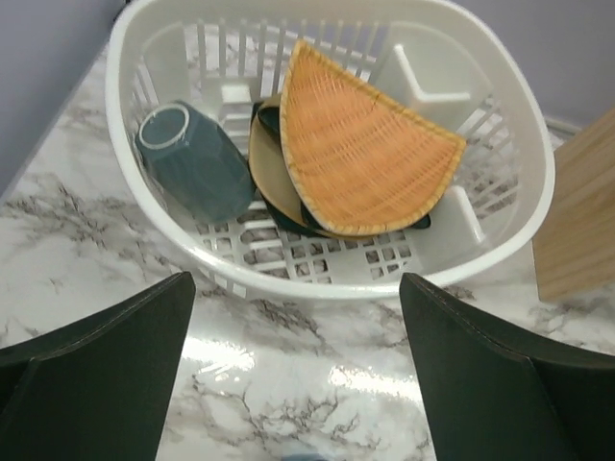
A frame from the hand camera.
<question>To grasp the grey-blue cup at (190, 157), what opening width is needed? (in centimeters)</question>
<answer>roughly 7.4 cm</answer>
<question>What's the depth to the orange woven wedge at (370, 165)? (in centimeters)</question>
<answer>roughly 43.0 cm</answer>
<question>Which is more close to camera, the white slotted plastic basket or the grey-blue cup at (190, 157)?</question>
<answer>the grey-blue cup</answer>
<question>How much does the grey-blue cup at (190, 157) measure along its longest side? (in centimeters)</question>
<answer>roughly 12.6 cm</answer>
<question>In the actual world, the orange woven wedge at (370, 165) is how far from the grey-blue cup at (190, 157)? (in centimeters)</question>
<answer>roughly 20.5 cm</answer>
